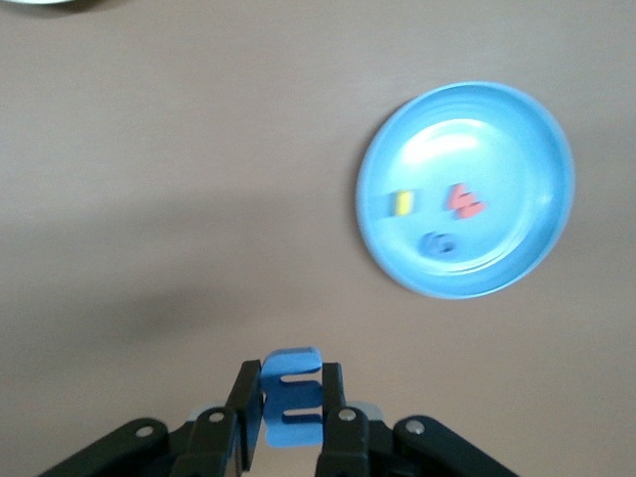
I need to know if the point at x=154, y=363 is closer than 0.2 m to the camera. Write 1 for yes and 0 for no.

0

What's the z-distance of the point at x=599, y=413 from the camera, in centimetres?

~44.4 cm

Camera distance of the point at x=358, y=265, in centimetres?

~39.3 cm

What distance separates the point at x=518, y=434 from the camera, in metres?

~0.444 m

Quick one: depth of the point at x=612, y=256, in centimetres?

~40.6 cm

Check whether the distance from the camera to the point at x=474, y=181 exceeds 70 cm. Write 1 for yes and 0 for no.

0

